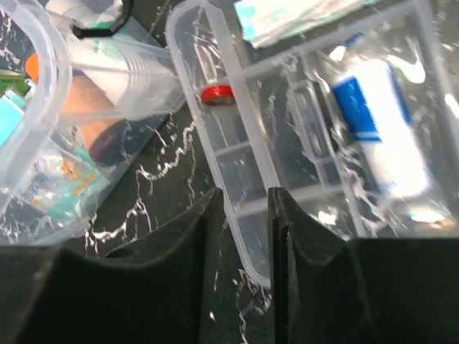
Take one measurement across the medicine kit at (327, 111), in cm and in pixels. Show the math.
Physical size: about 16.9 cm
Endpoints: (204, 147), (449, 76)
Size in pixels = sqrt((449 - 204)^2 + (147 - 76)^2) = 255 px
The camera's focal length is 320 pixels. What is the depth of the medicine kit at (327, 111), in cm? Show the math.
Distance from the camera = focal length * physical size / size in pixels = 320 * 16.9 / 255 = 21.2 cm
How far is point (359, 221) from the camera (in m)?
0.224
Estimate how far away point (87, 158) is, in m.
0.250
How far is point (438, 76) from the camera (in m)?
0.194
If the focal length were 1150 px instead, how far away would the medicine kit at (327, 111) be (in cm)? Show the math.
Distance from the camera = focal length * physical size / size in pixels = 1150 * 16.9 / 255 = 76.2 cm
